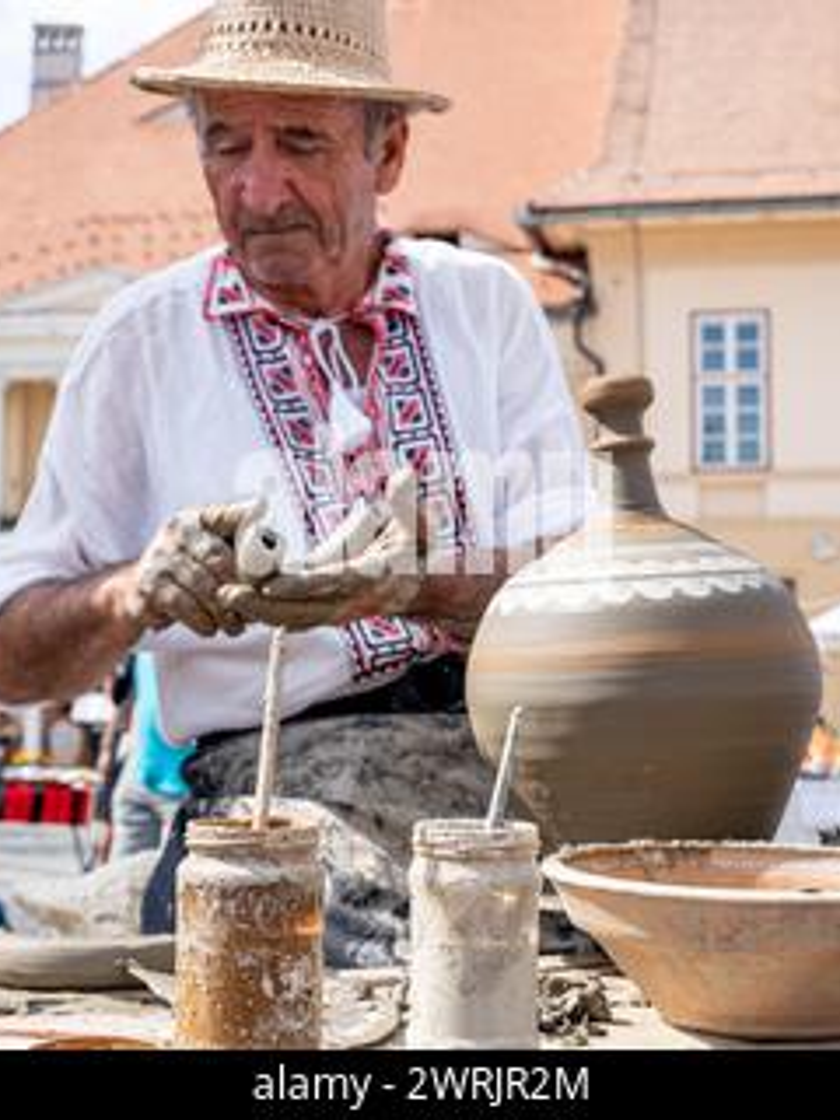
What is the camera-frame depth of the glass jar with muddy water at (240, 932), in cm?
117.7
